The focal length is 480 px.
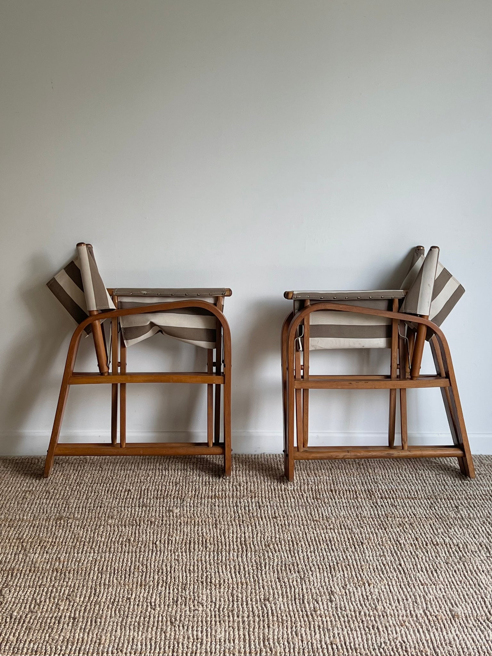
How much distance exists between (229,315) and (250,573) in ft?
3.39

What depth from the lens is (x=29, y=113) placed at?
190 cm

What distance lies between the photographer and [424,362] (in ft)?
6.69

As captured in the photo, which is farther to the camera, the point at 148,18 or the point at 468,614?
the point at 148,18

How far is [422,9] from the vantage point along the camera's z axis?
6.08 feet

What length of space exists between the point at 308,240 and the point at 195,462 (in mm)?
1015

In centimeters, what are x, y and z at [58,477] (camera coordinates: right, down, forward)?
(-71, 57, 181)

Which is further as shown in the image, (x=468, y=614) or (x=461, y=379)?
(x=461, y=379)

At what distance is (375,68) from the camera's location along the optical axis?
1881mm

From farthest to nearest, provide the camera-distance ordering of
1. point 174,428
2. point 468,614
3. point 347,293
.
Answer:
1. point 174,428
2. point 347,293
3. point 468,614

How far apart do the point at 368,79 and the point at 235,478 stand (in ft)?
5.37

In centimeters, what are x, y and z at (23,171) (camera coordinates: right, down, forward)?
(-90, -63, 193)

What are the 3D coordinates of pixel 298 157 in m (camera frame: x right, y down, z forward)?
(0.21, -0.69, 1.92)

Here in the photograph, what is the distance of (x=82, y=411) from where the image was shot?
206 centimetres

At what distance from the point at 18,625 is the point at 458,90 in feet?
7.40

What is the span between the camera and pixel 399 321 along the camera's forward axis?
1847 millimetres

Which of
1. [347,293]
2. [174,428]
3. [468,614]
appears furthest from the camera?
[174,428]

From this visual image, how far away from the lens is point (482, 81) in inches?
74.3

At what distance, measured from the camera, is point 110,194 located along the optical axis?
6.35 ft

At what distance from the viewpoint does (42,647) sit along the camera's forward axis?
101 cm

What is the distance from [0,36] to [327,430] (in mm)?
2065

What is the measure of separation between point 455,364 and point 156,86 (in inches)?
66.0

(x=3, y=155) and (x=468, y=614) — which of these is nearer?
(x=468, y=614)
